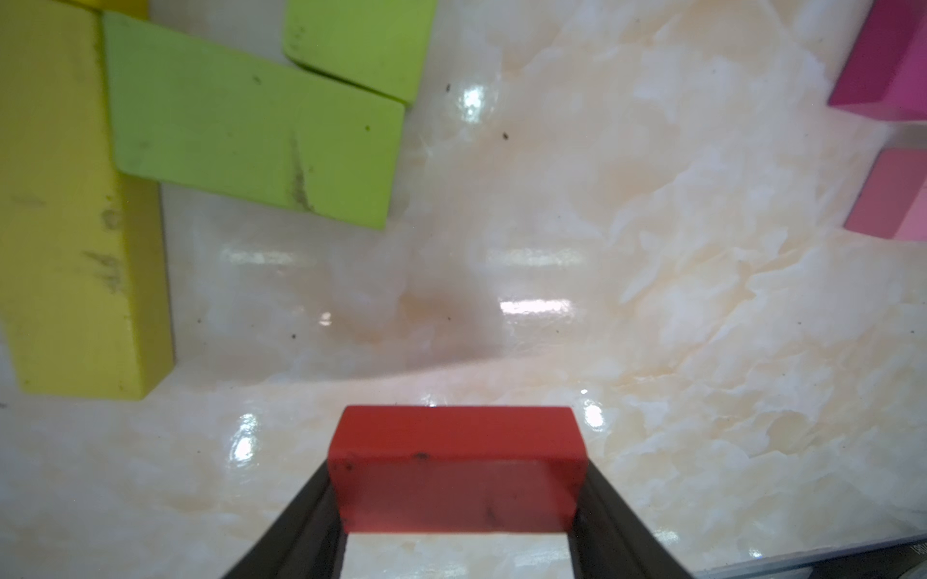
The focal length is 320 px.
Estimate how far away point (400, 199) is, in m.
0.097
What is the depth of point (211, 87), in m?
0.069
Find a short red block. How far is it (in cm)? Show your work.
Position in the image: (442, 469)
Endpoints: (329, 469), (586, 469)
Span in pixels = 586 − 329 = 257 px
Actual span ≈ 6.0 cm
Depth = focal length × actual span ÷ span in pixels = 320 × 6.0 ÷ 257 = 7.5 cm
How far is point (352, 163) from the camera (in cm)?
7.8
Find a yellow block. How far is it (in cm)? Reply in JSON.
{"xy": [85, 316], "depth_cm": 8.2}
